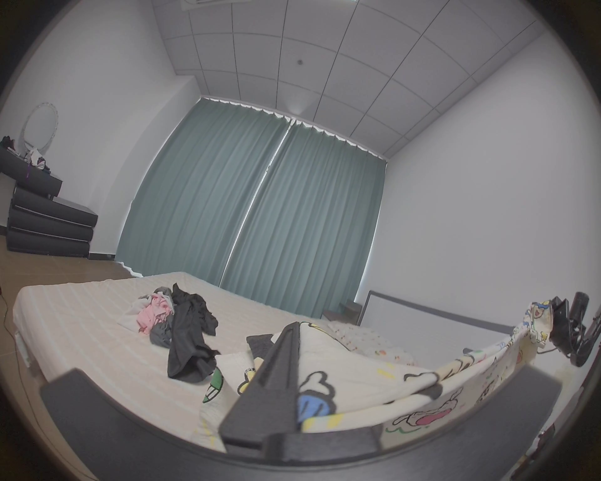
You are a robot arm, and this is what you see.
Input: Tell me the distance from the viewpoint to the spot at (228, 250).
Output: 177.7 centimeters
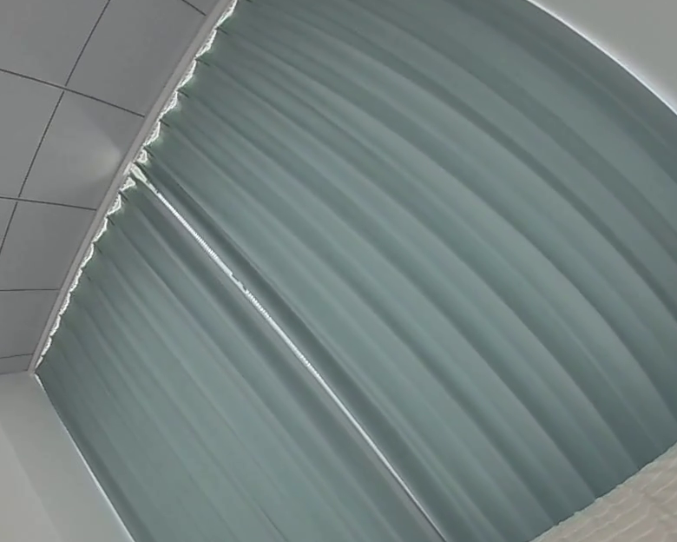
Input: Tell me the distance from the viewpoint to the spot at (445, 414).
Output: 164.4 centimeters
